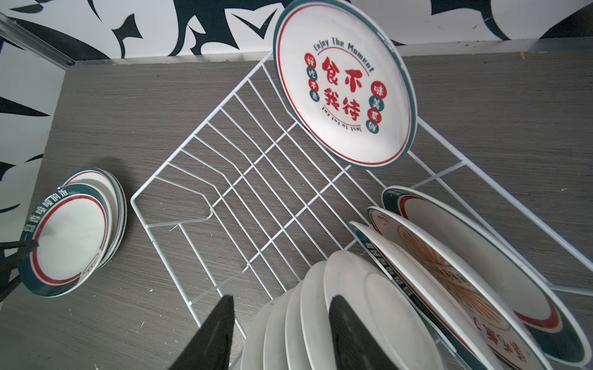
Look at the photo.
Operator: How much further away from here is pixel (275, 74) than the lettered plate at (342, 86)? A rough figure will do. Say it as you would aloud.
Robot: Seventeen centimetres
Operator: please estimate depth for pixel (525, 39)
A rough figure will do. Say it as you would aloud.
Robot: Thirty-one centimetres
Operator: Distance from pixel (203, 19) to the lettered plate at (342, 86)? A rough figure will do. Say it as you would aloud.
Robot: Thirty-three centimetres
